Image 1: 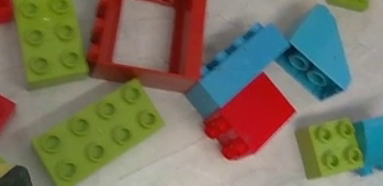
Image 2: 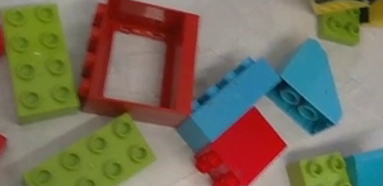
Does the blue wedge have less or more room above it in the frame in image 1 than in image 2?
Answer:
less
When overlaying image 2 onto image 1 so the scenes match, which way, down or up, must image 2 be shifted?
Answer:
up
